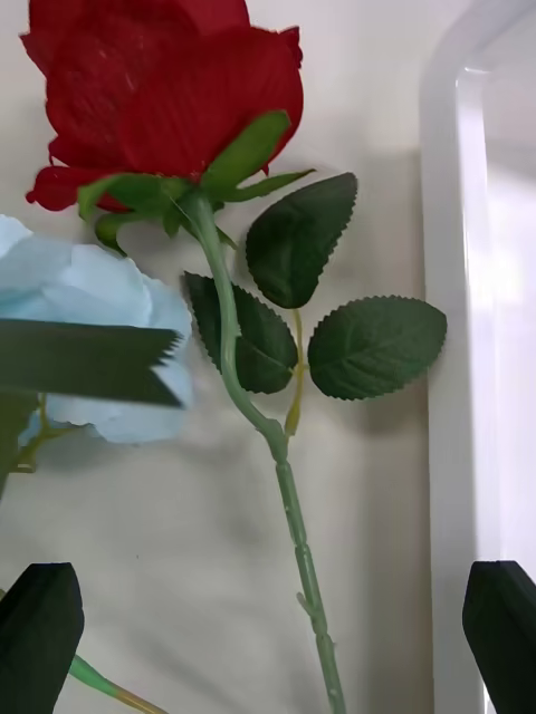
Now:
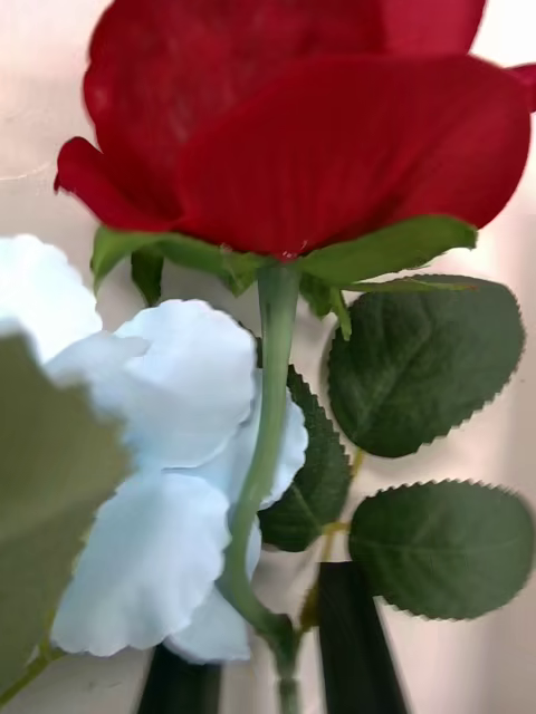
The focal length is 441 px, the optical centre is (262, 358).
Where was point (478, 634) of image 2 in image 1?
[358, 458]
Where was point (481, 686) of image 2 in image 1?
[364, 493]
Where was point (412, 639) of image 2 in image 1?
[305, 464]
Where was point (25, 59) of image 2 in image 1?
out of view
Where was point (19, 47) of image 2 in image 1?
out of view
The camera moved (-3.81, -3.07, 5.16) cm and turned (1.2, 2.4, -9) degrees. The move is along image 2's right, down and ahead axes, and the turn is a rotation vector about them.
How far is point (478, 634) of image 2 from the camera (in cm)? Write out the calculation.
In image 1: (358, 458)
Lens distortion: small
With the camera's turn undone = (358, 458) rotated by (-1.2, -2.4, 9) degrees = (322, 479)
Parallax in x = 322 - 478 = -156 px
Pixels from centre = 322 - 262 = 60 px
Depth = (focal length * move right - pixels from centre * move ahead) / parallax = (441 * (-3.81) - 60 * 5.16) / (-156) = (-1680.21 - 309.6) / (-156) = -1989.81 / (-156) = 12.8 cm
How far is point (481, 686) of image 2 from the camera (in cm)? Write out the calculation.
In image 1: (364, 493)
Lens distortion: too large to triangulate
Depth by eye ≈ 12.4 cm
